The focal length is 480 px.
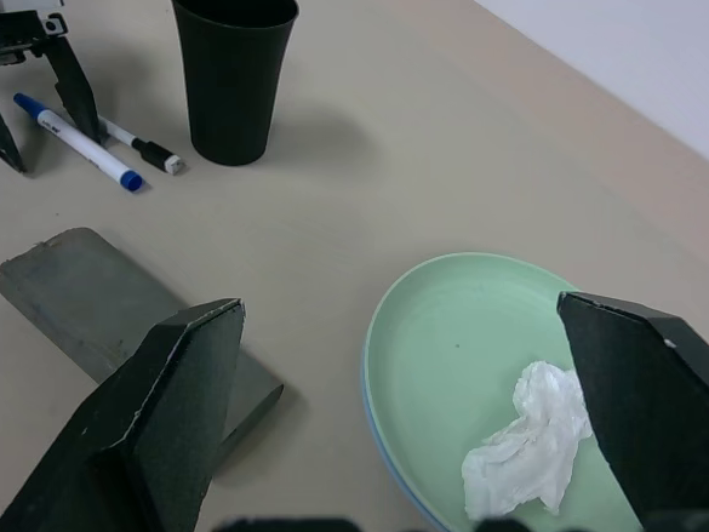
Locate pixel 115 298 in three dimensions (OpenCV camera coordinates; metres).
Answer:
(-0.127, 0.018, 0.251)

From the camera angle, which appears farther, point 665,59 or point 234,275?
point 665,59

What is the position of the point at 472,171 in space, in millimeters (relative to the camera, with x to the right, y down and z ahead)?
(107, -86, 436)

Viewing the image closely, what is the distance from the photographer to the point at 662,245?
44.3 cm

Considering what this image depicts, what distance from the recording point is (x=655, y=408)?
0.074 metres

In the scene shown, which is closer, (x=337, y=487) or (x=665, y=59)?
(x=337, y=487)

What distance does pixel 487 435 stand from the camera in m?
0.269

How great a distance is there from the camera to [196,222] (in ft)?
1.058

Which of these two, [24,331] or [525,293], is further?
[525,293]

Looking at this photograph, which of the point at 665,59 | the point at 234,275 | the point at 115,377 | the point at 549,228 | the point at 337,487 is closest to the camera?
the point at 115,377

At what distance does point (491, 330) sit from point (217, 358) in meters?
0.258

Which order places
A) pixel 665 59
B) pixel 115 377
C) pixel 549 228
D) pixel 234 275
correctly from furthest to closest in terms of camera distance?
pixel 665 59, pixel 549 228, pixel 234 275, pixel 115 377

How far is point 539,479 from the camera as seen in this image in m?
0.254

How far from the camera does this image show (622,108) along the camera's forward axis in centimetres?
60.4

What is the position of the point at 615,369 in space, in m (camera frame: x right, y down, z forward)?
(0.045, 0.018, 0.083)

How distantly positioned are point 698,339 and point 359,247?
278 mm

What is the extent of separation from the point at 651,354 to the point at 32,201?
1.139ft

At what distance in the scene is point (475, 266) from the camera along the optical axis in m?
0.339

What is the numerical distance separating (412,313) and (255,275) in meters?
0.104

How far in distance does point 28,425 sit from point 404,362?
19.6 cm

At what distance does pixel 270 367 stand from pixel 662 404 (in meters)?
0.217

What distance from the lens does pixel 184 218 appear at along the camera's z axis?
0.322 metres

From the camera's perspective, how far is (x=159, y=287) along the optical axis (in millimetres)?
264
